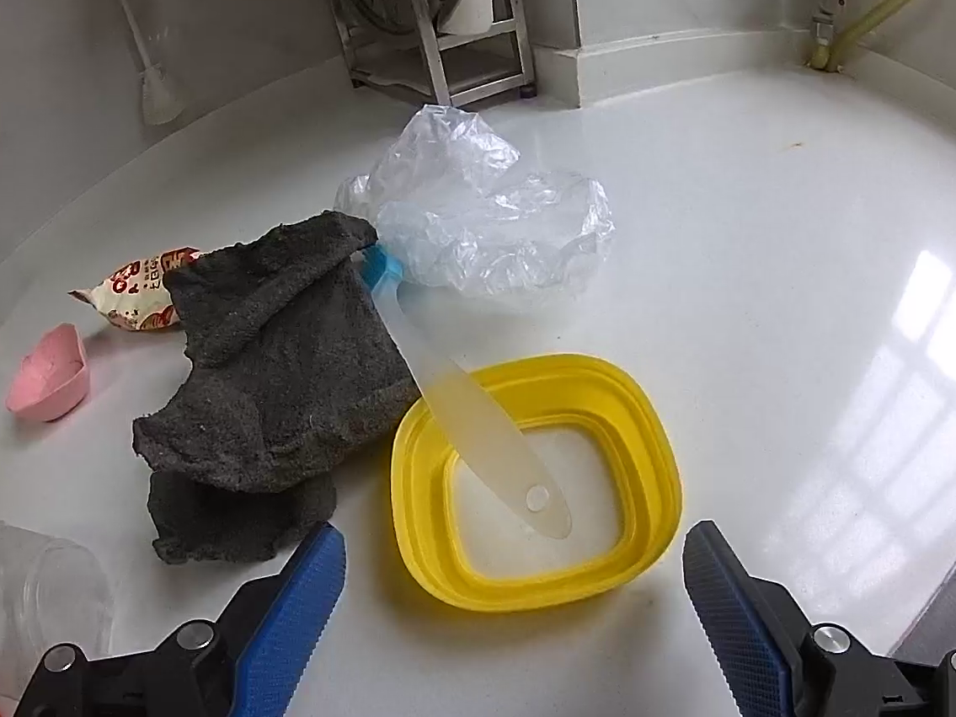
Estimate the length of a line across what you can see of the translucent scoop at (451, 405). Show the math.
Real size ≈ 1.6 cm
Edge pixels: (433, 418), (480, 386)
Apparent size = √((480 - 433)² + (418 - 386)²) = 57 px
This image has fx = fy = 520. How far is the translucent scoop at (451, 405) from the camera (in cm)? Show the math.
Depth = focal length · real size / apparent size = 520 · 1.6 / 57 = 14.6 cm
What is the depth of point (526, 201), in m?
0.188
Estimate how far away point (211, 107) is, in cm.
38.5
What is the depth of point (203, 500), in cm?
13.7
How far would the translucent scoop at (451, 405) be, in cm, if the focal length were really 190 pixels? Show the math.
Depth = focal length · real size / apparent size = 190 · 1.6 / 57 = 5.3 cm
